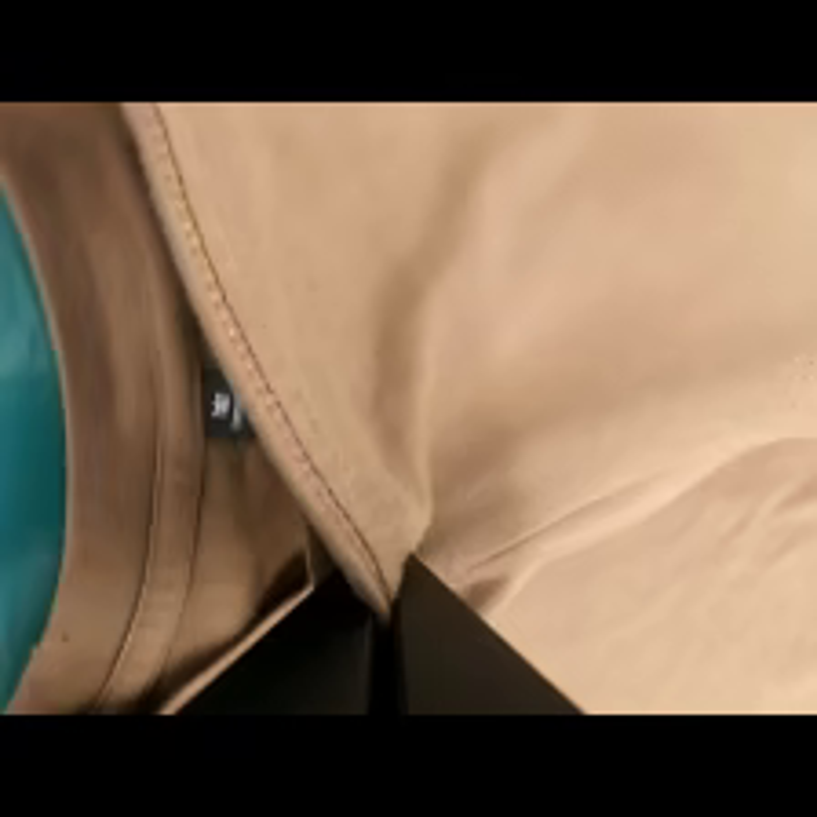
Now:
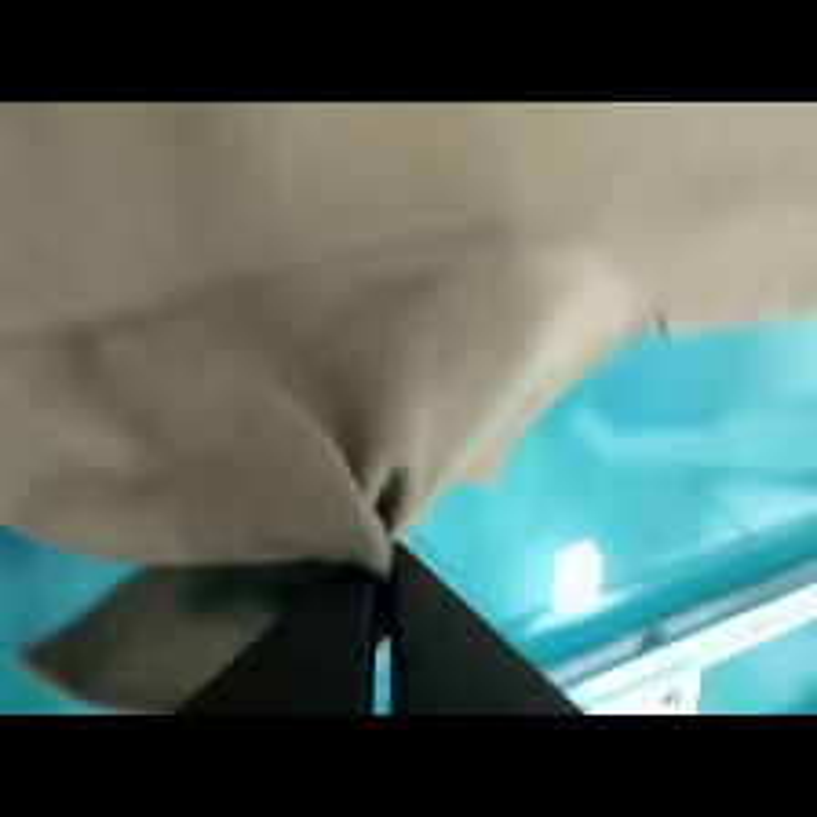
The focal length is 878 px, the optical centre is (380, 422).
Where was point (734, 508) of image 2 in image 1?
out of view
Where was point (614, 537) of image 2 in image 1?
out of view
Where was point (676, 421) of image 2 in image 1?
out of view
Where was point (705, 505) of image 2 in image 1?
out of view
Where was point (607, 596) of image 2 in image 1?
out of view
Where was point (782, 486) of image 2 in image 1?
out of view
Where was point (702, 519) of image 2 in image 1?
out of view
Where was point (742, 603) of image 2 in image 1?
out of view
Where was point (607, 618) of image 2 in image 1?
out of view
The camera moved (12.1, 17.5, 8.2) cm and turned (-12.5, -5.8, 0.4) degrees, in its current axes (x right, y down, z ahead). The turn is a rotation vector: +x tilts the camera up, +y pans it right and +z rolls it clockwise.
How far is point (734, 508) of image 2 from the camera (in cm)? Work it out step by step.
Same point in image 1: out of view, so can't triangulate
Depth ≈ 41.5 cm
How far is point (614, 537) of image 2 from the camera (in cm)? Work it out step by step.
Same point in image 1: out of view, so can't triangulate
Depth ≈ 38.5 cm
